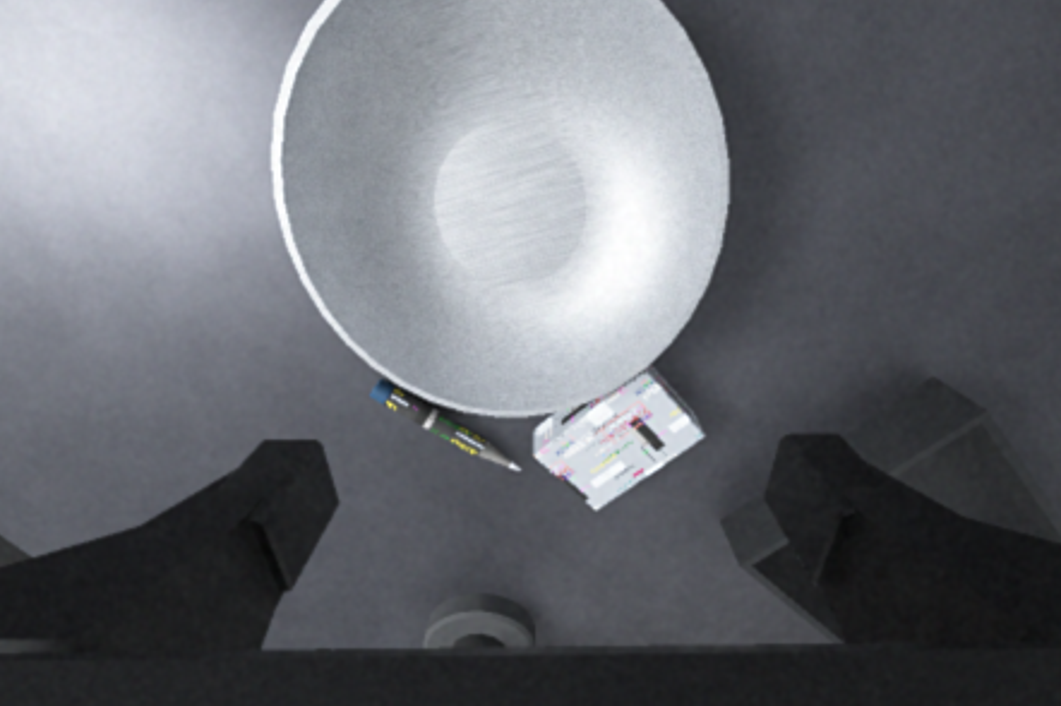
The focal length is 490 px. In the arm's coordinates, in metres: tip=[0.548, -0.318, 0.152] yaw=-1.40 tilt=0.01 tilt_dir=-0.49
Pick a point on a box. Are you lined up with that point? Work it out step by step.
Box: at (618, 438)
Spot straight below the gripper: (548, 250)
Gap right in the image ≈ 0.039 m
Gap up in the image ≈ -0.099 m
Image right, in the arm's axes = (cos(yaw), sin(yaw)) = (cos(-1.40), sin(-1.40)) = (0.170, -0.985)
Image up, in the arm's axes = (-sin(yaw), cos(yaw)) = (0.985, 0.170)
Move = gap right · image right + gap up · image up = 0.039 · (0.170, -0.985) + (-0.099) · (0.985, 0.170) = (-0.091, -0.055) m
Goal = tip + move = (0.548, -0.318) + (-0.091, -0.055) = (0.457, -0.373) m
Length of the move = √((-0.091)² + (-0.055)²) = 0.106 m
Lined up (within 0.02 m)? 0.106 ≥ 0.02, so no
